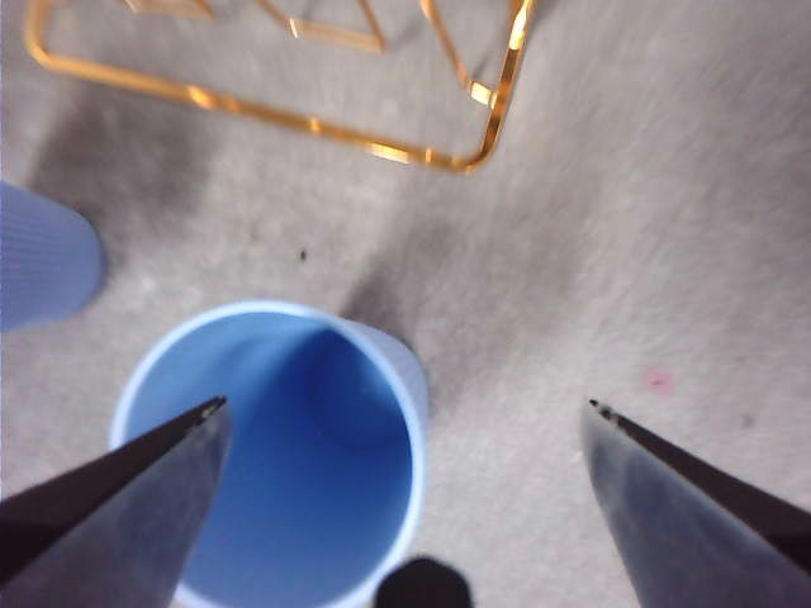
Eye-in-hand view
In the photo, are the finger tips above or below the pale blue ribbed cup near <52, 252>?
below
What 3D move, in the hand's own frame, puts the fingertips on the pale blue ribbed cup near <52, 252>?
left by 0.148m; up by 0.006m; forward by 0.121m
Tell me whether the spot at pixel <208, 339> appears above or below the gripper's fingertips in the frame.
above
